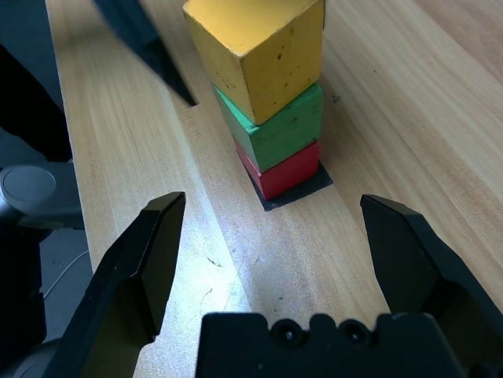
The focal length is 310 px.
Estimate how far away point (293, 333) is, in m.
0.06
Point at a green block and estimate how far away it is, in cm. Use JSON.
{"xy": [271, 142], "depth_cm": 15.7}
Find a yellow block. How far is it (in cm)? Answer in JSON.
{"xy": [259, 46], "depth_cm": 10.8}
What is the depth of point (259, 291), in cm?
18.2
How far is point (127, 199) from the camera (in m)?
0.23
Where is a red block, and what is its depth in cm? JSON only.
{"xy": [299, 167], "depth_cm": 19.1}
